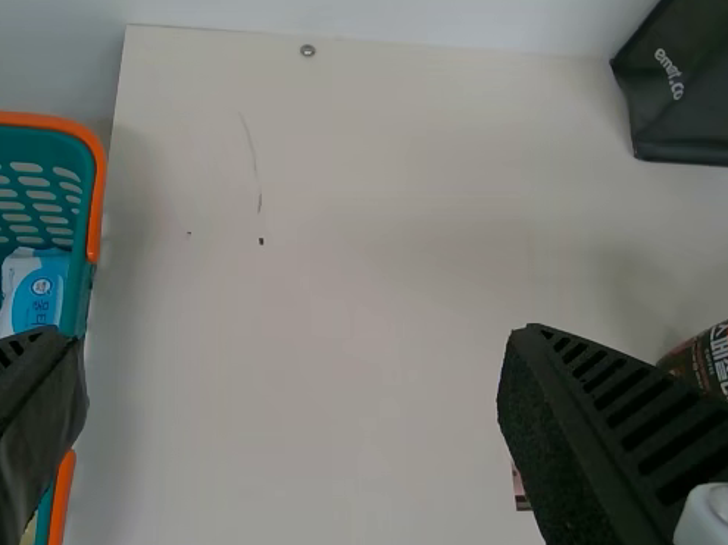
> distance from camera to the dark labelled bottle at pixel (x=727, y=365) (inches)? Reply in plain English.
Looking through the camera, the dark labelled bottle at pixel (x=727, y=365) is about 15.5 in away.
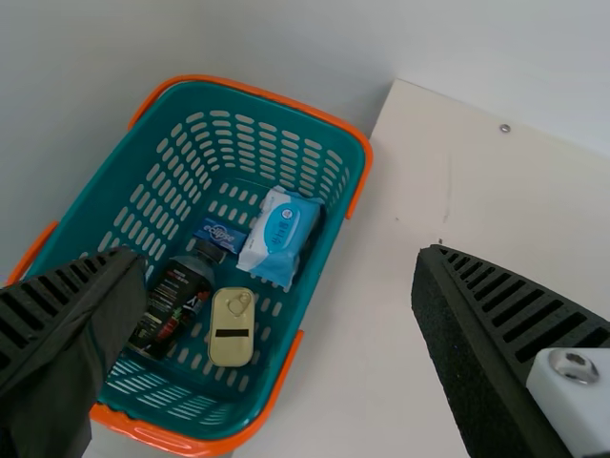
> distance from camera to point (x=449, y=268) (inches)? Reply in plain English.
Looking through the camera, point (x=449, y=268) is about 3.9 in away.
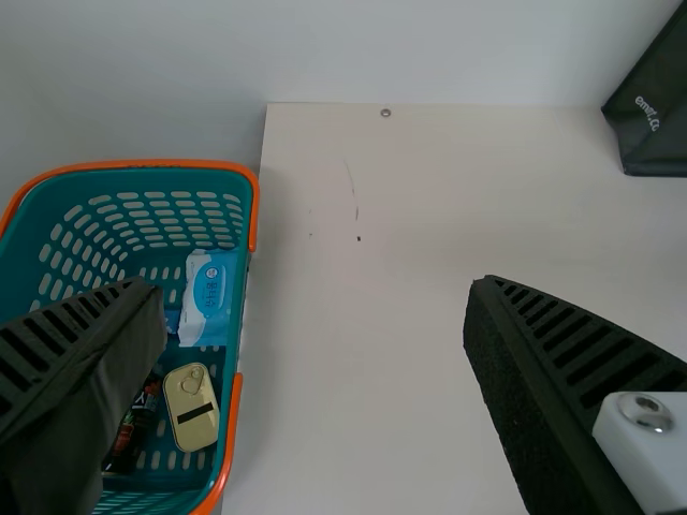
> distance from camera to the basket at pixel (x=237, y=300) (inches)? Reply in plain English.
Looking through the camera, the basket at pixel (x=237, y=300) is about 16.0 in away.
